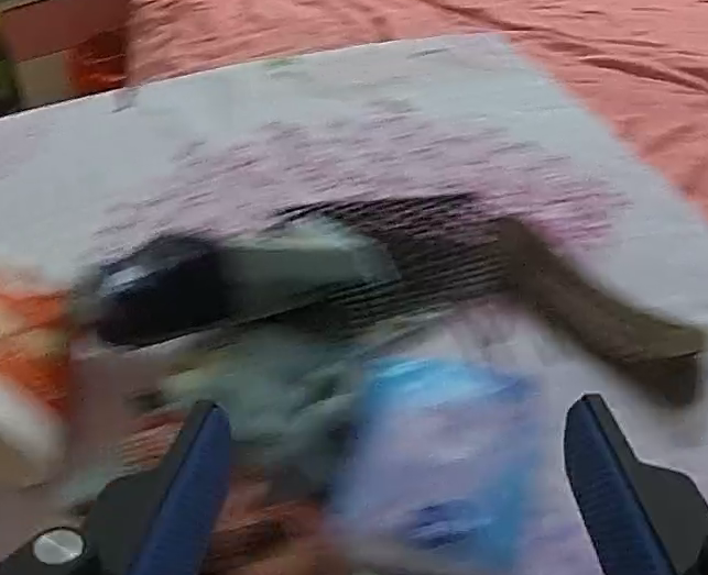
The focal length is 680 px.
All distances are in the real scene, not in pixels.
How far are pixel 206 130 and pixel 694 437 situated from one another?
0.982ft

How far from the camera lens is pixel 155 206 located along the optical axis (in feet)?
1.060

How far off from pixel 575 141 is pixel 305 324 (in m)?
0.202

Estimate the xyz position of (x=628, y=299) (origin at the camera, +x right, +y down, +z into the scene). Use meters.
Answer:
(0.104, 0.005, 0.242)

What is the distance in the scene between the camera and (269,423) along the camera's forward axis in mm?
185

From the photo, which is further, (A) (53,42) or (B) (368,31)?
(A) (53,42)

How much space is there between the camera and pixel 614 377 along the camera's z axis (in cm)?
23.0

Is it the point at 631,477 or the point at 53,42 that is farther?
the point at 53,42

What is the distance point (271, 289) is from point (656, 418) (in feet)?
0.459

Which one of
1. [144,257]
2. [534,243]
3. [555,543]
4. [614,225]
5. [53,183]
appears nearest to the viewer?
[555,543]

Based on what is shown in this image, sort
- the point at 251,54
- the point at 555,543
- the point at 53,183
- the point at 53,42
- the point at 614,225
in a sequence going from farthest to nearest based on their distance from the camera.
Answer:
the point at 53,42
the point at 251,54
the point at 53,183
the point at 614,225
the point at 555,543

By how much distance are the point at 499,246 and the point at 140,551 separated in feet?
0.685

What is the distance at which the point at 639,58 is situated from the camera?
1.046m

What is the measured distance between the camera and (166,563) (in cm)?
8.3

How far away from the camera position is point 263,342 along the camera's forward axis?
22.7 centimetres

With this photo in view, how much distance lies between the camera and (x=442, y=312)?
25.8 centimetres

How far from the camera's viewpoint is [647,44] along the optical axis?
43.26 inches

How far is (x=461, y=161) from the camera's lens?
339mm

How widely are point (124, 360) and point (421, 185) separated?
16.3 cm

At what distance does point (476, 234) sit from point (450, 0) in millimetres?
1148

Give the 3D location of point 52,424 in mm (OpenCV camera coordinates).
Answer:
(-100, 46, 206)

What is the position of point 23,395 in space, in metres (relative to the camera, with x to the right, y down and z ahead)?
(-0.107, 0.036, 0.199)
